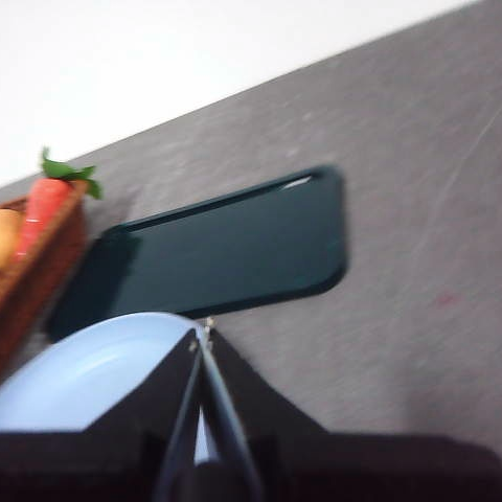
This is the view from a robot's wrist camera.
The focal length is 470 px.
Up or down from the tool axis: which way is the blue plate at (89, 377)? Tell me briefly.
Shift down.

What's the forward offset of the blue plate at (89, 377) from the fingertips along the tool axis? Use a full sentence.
The along-axis distance from the fingertips to the blue plate at (89, 377) works out to 18.4 cm.

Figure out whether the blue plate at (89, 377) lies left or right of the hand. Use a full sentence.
With the gripper as reference, the blue plate at (89, 377) sits to the left.

